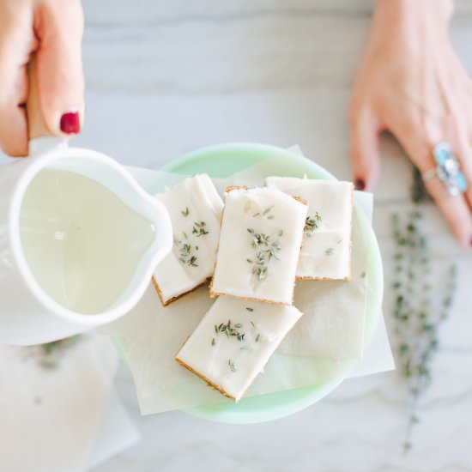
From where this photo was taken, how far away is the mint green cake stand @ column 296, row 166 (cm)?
About 58.0 centimetres
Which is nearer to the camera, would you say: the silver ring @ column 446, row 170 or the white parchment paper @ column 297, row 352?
The white parchment paper
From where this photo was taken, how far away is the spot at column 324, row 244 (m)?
About 0.551 metres
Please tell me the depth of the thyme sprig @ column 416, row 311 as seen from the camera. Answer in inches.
About 25.6 inches
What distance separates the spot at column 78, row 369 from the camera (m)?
About 0.641 metres
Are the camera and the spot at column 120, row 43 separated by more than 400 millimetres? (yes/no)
Yes
